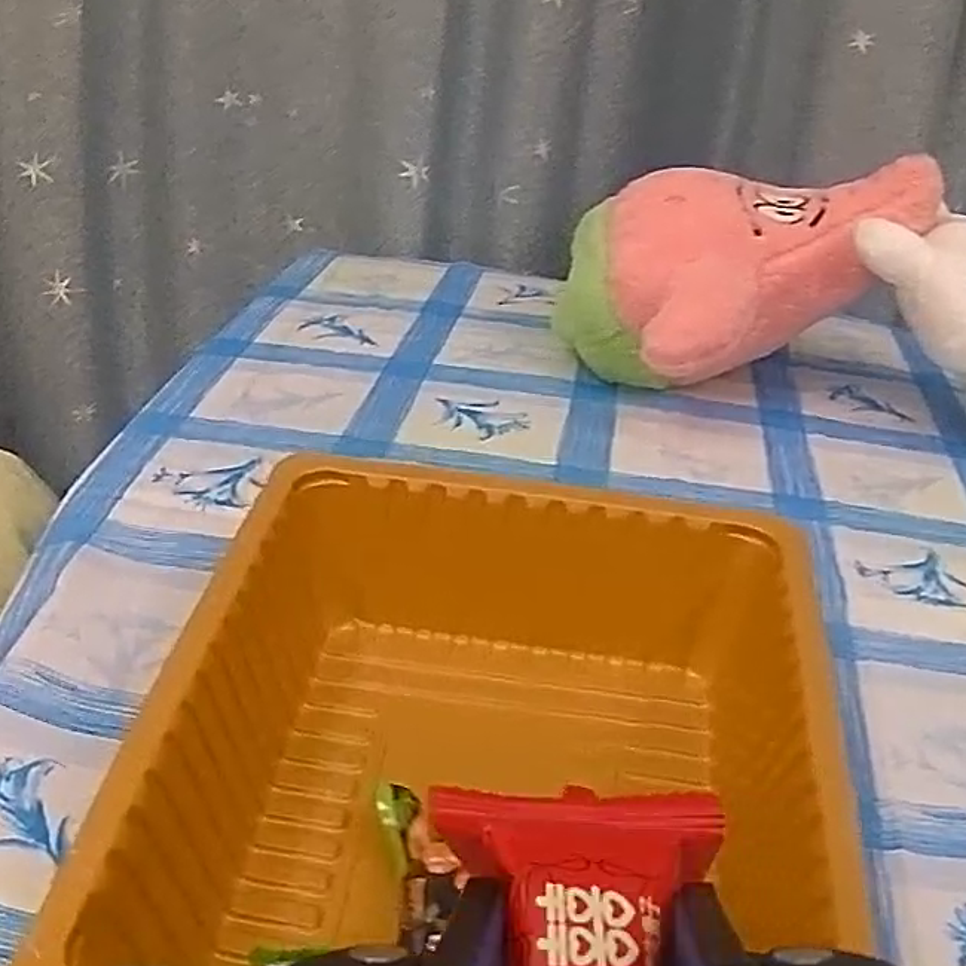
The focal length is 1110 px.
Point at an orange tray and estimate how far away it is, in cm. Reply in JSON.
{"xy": [397, 624], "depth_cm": 46.1}
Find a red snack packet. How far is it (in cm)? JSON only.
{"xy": [587, 865], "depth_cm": 15.2}
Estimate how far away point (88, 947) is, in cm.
25.5
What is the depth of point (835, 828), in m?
0.312
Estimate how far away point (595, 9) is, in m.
0.771
